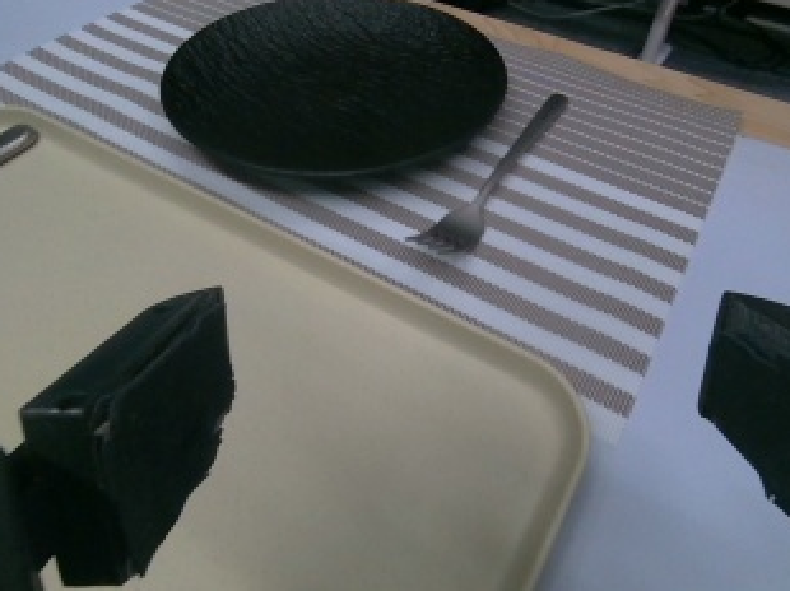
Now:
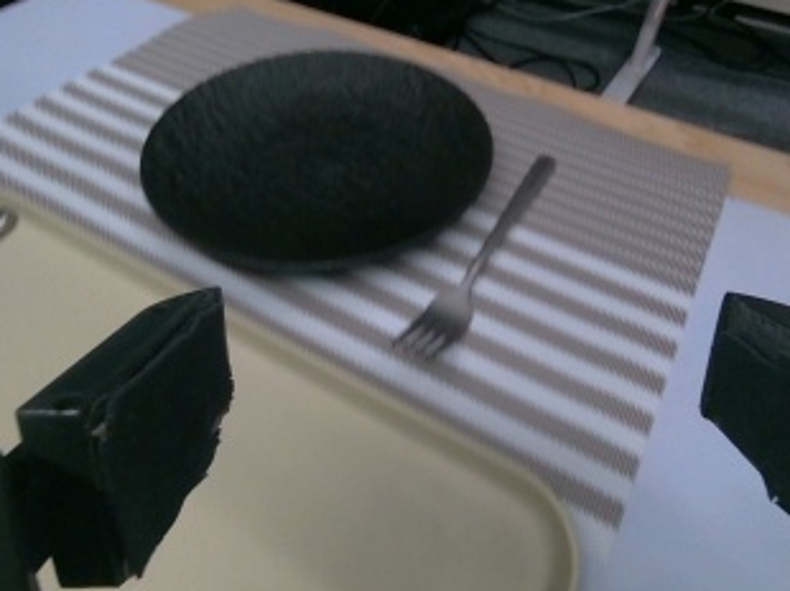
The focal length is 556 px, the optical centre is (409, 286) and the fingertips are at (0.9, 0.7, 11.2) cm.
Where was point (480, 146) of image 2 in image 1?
[494, 79]
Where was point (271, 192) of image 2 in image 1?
[288, 116]
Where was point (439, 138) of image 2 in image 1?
[453, 74]
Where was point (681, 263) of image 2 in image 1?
[691, 190]
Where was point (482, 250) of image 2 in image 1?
[493, 174]
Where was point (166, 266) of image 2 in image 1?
[184, 179]
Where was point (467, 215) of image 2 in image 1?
[480, 144]
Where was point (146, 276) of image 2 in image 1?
[164, 187]
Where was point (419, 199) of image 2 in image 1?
[432, 126]
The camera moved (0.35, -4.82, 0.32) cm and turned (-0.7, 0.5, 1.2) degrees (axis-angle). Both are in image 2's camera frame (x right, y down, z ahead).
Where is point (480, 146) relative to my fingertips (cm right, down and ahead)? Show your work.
Match in image 1: (494, 79)
Lens distortion: small
Without the rotation = (494, 79) rotated by (0.7, -0.5, -1.2) degrees = (485, 70)
Disparity in y = 70 - 146 = -76 px
Pixels from centre = 70 - 286 = -216 px
Depth = (focal length * move down - pixels from centre * move ahead) / disparity = (556 * (-4.82) - (-216) * 0.32) / (-76) = (-2679.92 - (-69.12)) / (-76) = -2610.8 / (-76) = 34.4 cm
Right of the camera = (x - centre x) * depth / focal length = (480 - 409) * 34.4 / 556 = 4.4 cm
Down from the camera = (y - centre y) * depth / focal length = (146 - 286) * 34.4 / 556 = -8.7 cm
From the fingertips = (right, down, depth) - fingertips = (4.4, -8.7, 34.4) - (0.9, 0.7, 11.2) = (3.5, -9.4, 23.2) cm
Would closing now pinch that exact spot? no
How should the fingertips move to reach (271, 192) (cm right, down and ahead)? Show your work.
Match in image 1: (288, 116)
Lens distortion: small
Without the rotation = (288, 116) rotated by (0.7, -0.5, -1.2) degrees = (279, 111)
Disparity in y = 111 - 192 = -81 px
Pixels from centre = 111 - 286 = -175 px
Depth = (focal length * move down - pixels from centre * move ahead) / disparity = (556 * (-4.82) - (-175) * 0.32) / (-81) = (-2679.92 - (-56)) / (-81) = -2623.92 / (-81) = 32.4 cm
Right of the camera = (x - centre x) * depth / focal length = (271 - 409) * 32.4 / 556 = -8.0 cm
Down from the camera = (y - centre y) * depth / focal length = (192 - 286) * 32.4 / 556 = -5.5 cm
From the fingertips = (right, down, depth) - fingertips = (-8.0, -5.5, 32.4) - (0.9, 0.7, 11.2) = (-8.9, -6.2, 21.2) cm
Would closing now pinch that exact spot? no
